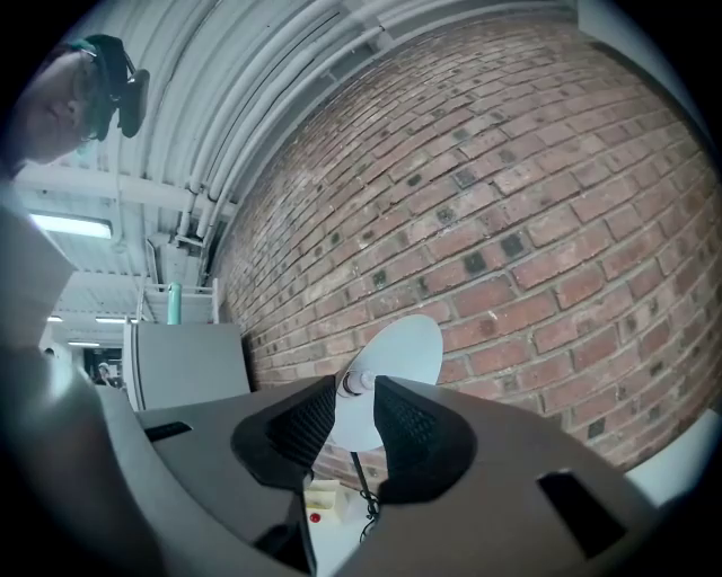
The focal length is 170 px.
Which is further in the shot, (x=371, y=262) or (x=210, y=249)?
(x=210, y=249)

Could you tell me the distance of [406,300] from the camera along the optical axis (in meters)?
0.36

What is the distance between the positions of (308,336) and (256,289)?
463mm

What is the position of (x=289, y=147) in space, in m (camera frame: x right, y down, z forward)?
(-0.401, -0.833, 0.772)

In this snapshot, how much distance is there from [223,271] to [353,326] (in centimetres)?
145.0

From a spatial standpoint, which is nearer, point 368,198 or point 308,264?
point 368,198

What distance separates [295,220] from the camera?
631 millimetres

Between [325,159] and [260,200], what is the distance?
59.4 centimetres

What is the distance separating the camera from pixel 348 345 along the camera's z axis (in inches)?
17.46

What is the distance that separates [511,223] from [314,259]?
0.53 m

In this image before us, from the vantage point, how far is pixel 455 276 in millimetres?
306

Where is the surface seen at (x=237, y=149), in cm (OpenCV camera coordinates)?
(-73.5, -86.1, 72.3)

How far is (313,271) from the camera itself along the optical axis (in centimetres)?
54.2

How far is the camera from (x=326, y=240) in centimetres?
51.6

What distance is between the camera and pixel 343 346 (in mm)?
451

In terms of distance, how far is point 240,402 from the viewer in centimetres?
6.1

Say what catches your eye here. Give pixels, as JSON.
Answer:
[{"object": "bulb", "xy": [359, 384]}]

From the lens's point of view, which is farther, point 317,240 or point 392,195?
point 317,240
